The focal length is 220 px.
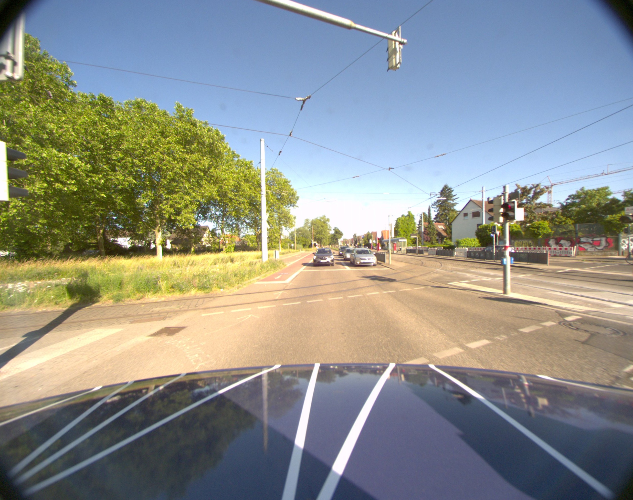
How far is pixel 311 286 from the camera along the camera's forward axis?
9.60 metres

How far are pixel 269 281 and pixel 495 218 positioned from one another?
959 cm

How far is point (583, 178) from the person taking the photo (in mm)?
74229

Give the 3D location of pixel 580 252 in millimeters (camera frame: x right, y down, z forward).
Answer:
(29247, 39, 24749)

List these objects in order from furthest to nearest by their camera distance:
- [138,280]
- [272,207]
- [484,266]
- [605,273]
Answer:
[272,207]
[484,266]
[605,273]
[138,280]

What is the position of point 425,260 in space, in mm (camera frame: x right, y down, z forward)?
(11524, 827, 23789)

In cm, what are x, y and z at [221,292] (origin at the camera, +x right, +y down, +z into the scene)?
(-365, 152, 840)

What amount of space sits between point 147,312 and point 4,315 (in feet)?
13.1

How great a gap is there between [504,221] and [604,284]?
6.29 meters

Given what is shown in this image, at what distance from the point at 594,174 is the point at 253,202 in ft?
353

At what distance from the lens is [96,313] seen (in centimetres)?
637

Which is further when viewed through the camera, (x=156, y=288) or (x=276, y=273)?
(x=276, y=273)

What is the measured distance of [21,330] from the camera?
16.5 feet

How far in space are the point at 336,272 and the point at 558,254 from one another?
88.7 ft

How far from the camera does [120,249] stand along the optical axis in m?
45.9

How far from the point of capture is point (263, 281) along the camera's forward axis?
11.6m

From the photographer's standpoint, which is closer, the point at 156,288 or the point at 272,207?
the point at 156,288

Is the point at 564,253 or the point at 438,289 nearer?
the point at 438,289

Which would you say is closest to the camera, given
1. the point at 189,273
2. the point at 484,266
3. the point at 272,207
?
the point at 189,273

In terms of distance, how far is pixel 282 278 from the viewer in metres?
12.8

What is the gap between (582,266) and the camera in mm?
14646

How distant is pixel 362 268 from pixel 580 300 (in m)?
10.9

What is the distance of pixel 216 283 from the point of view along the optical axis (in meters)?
8.88
